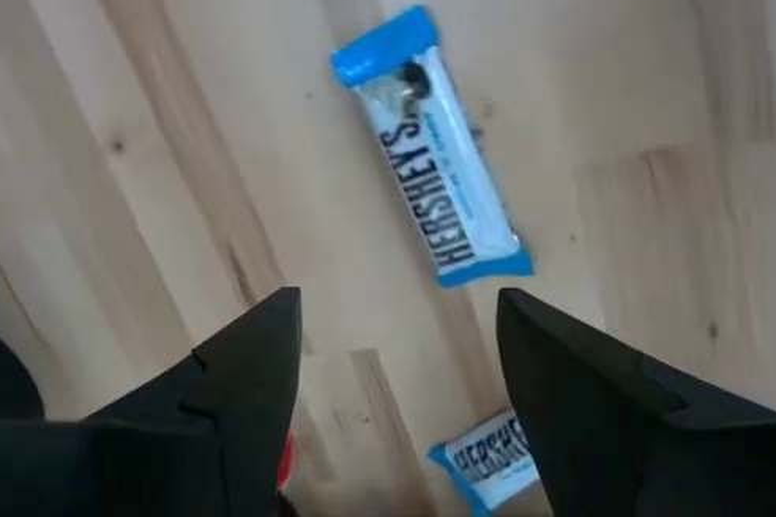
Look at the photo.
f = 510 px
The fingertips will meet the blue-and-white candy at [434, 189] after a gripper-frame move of 0.013 metres to the right, 0.008 metres up and 0.069 metres forward.
